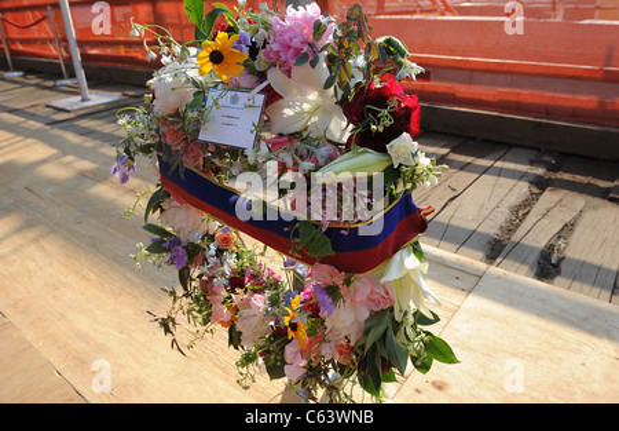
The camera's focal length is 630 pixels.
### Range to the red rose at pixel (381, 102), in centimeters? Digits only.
91.0

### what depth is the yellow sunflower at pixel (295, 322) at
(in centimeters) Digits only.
105.0

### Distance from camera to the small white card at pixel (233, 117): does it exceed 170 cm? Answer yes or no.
No.

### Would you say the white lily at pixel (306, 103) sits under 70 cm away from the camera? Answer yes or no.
No.

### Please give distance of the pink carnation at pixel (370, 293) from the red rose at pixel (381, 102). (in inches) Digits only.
11.8

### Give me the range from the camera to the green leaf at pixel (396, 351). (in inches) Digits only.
38.1

